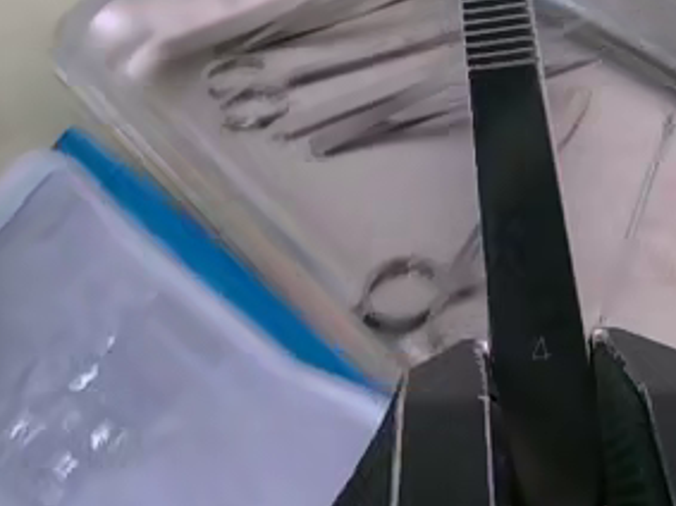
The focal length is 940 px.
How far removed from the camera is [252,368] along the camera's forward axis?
0.806 ft

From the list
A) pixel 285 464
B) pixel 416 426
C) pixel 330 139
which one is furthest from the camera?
pixel 330 139

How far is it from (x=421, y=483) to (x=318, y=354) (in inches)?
6.68

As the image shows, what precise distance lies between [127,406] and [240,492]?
0.04m

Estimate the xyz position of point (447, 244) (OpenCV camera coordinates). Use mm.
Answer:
(34, -2, 291)

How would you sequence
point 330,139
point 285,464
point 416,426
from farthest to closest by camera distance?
1. point 330,139
2. point 285,464
3. point 416,426

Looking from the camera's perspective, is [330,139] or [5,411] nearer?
[5,411]

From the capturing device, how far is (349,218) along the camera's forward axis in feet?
0.99

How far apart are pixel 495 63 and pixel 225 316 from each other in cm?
14.1

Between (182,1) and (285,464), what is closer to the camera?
(285,464)

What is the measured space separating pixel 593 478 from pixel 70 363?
0.20m

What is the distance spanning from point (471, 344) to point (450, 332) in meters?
0.17

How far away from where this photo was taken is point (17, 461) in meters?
0.24

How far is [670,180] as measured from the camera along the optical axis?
30.9 cm

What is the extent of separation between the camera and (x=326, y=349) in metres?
0.24

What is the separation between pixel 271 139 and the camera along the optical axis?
335mm

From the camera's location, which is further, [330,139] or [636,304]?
[330,139]

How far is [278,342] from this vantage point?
0.794ft

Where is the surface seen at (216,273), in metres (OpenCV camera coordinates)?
(-0.032, 0.006, 0.252)

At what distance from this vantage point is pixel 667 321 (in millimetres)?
262

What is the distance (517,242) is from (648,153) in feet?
0.77

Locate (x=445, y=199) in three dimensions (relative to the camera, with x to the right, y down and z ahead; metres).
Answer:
(0.035, -0.017, 0.307)

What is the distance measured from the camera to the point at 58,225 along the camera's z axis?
0.28 meters
